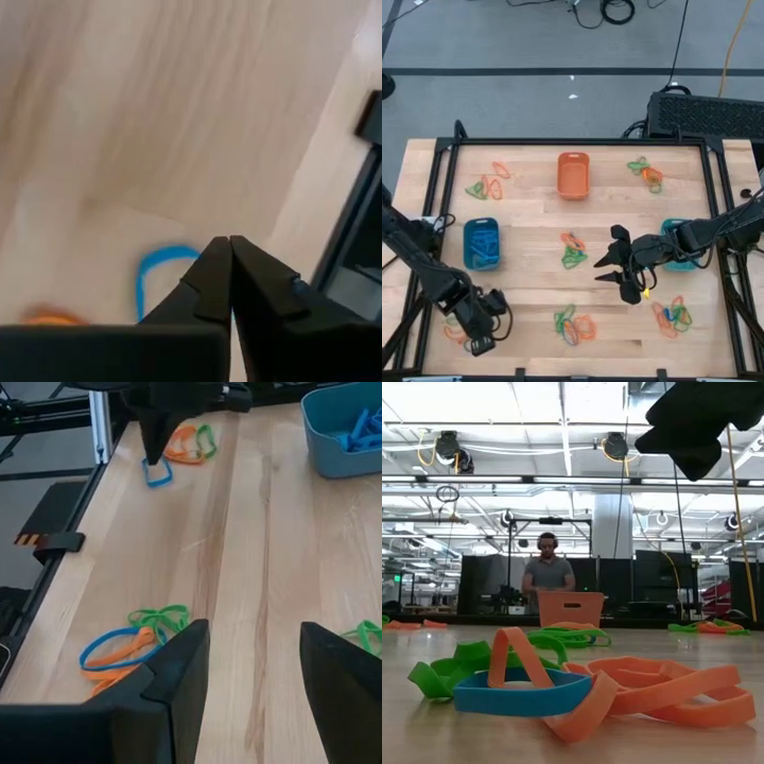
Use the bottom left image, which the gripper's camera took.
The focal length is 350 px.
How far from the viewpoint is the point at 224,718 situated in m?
0.252

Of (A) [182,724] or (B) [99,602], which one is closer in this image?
(A) [182,724]

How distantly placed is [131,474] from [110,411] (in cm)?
13.6

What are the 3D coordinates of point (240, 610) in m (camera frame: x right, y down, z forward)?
(0.044, 0.033, 0.303)

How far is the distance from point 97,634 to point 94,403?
1.104 feet

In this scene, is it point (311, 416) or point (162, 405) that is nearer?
point (162, 405)

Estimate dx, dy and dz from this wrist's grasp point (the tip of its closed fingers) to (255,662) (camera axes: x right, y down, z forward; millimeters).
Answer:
(30, 53, 163)

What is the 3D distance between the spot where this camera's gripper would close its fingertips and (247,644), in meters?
0.181

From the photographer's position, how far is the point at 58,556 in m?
0.404

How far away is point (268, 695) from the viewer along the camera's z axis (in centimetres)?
25.3

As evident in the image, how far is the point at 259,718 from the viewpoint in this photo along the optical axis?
9.64 inches

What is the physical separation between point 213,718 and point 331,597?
14.0 cm

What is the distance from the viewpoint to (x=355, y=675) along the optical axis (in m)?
0.068

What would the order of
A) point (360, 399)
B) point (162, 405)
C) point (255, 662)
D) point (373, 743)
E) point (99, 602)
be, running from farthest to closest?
point (360, 399)
point (99, 602)
point (162, 405)
point (255, 662)
point (373, 743)

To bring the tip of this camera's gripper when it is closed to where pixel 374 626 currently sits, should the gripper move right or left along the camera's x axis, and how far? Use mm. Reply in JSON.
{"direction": "right", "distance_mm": 122}

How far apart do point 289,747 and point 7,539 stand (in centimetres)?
185.2

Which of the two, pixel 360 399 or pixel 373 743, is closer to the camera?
pixel 373 743

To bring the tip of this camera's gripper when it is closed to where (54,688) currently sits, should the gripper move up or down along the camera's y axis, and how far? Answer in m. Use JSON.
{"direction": "down", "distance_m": 0.079}

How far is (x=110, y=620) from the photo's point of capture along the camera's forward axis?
13.06 inches

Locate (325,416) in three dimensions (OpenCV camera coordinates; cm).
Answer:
(16.3, -19.0, 40.1)

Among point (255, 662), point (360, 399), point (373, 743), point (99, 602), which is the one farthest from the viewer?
point (360, 399)

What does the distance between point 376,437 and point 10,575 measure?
5.312 feet

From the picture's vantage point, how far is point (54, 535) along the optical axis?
1.359 feet

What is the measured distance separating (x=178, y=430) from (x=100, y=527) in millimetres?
205

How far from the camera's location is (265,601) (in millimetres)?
303

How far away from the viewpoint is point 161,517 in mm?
404

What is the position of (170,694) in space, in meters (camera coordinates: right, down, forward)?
(-0.004, 0.021, 0.061)
